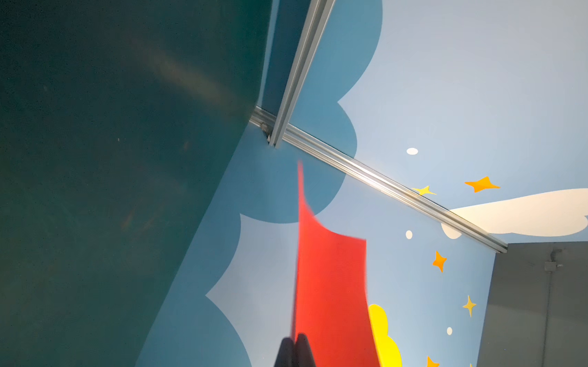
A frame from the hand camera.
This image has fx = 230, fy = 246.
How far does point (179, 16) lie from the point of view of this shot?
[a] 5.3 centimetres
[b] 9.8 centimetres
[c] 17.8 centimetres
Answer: [c]
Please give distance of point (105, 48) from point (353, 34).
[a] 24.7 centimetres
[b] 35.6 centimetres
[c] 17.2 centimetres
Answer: [b]
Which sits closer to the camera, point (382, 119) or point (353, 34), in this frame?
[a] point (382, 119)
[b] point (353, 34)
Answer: [b]
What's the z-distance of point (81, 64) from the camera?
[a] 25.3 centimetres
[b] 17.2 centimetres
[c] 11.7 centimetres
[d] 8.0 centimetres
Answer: [c]
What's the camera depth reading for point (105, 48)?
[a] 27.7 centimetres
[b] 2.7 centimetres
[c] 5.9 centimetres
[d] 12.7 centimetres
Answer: [d]
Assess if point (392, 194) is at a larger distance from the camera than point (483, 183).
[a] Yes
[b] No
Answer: [a]
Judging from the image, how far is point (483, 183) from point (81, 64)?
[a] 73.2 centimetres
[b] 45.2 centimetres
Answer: [a]
